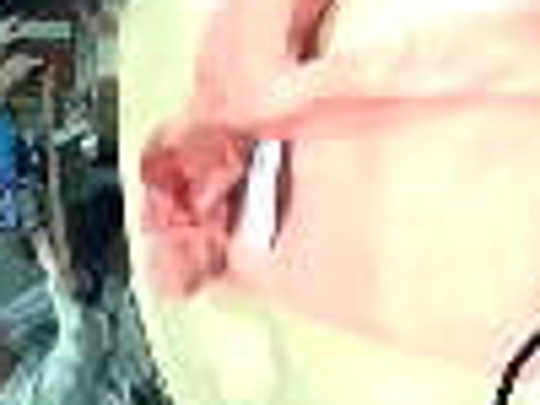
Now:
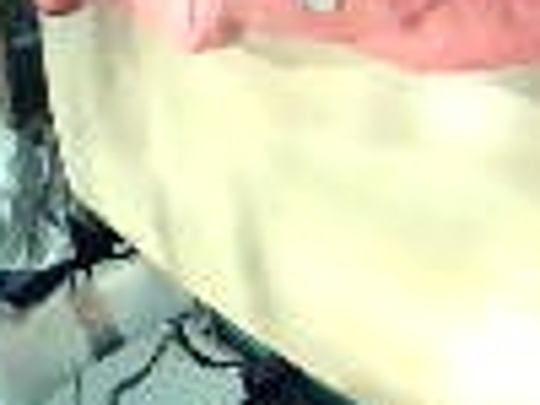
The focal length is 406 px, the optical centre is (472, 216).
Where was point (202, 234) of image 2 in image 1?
out of view
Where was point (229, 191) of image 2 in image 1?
out of view
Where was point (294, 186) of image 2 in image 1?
out of view
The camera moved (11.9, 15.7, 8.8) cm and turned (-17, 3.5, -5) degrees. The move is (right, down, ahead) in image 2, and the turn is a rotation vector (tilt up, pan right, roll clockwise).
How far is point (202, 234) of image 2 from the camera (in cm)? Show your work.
In image 1: out of view, so can't triangulate
Depth by eye ≈ 32.4 cm
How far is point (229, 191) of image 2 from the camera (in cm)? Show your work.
In image 1: out of view, so can't triangulate
Depth by eye ≈ 27.5 cm
